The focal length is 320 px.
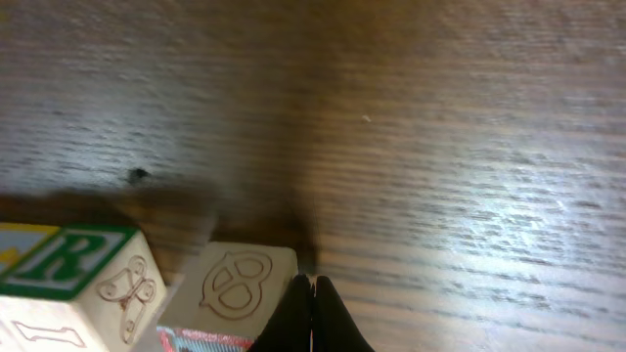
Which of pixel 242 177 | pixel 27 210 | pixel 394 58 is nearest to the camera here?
pixel 394 58

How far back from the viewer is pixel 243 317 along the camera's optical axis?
0.259 feet

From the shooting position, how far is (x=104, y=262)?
91 millimetres

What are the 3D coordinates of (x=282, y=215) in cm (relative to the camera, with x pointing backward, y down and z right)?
(-9.1, 1.2, -0.8)

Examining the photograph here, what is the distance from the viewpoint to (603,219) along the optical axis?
0.248 feet

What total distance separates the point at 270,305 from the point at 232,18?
6.8 centimetres

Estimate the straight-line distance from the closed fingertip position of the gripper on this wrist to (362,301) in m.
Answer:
0.021

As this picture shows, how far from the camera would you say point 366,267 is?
0.315ft

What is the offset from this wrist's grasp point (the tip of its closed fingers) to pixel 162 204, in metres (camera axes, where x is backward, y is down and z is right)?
(-0.002, -0.026, -0.045)

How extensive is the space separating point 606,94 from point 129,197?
12.1 centimetres

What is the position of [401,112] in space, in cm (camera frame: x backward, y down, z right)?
(-7.0, -1.4, 2.0)

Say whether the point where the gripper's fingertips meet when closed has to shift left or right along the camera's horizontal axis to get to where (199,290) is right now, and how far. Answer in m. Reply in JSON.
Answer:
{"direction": "left", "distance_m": 0.030}

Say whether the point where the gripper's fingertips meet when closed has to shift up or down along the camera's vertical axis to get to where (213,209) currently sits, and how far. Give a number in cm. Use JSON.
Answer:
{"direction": "up", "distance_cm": 2.5}

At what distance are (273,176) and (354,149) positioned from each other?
0.023 m

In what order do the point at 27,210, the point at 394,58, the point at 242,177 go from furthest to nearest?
the point at 27,210 > the point at 242,177 > the point at 394,58

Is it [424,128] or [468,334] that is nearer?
[424,128]

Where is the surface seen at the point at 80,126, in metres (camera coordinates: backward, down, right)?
(-0.086, -0.013, -0.063)

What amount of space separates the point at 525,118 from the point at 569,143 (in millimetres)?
12

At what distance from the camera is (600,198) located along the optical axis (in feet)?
0.239

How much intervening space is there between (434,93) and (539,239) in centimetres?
4.9

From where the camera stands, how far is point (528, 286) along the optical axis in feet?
0.295

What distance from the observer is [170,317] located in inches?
3.12

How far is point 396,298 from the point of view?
10.1 centimetres

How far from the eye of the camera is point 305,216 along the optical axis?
9.0cm

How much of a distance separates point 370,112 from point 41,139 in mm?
93

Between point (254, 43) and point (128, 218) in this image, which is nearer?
point (254, 43)
